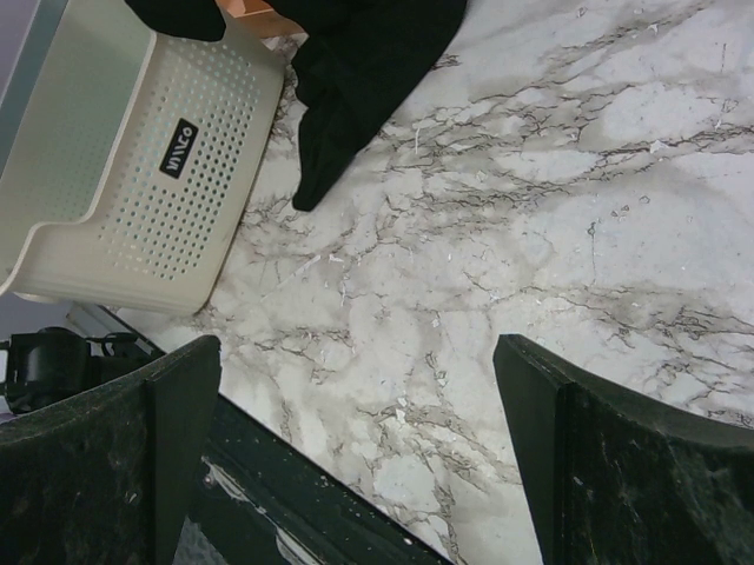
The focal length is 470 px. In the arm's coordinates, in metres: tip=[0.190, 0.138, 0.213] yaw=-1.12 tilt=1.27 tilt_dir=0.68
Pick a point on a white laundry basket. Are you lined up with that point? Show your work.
White laundry basket: at (130, 171)
Going straight down, the gripper lands at: (546, 388)
Gap right in the image: about -0.313 m
Gap up in the image: about 0.207 m
Image right, in the arm's axes = (cos(yaw), sin(yaw)) = (cos(-1.12), sin(-1.12)) = (0.436, -0.900)
Image up, in the arm's axes = (-sin(yaw), cos(yaw)) = (0.900, 0.436)
Move = gap right * image right + gap up * image up = -0.313 * (0.436, -0.900) + 0.207 * (0.900, 0.436) = (0.050, 0.372) m
Goal = tip + move = (0.190, 0.138) + (0.050, 0.372) = (0.240, 0.510) m
Length of the move = sqrt(0.050^2 + 0.372^2) = 0.375 m
Lined up (within 0.02 m)? 0.375 >= 0.02, so no
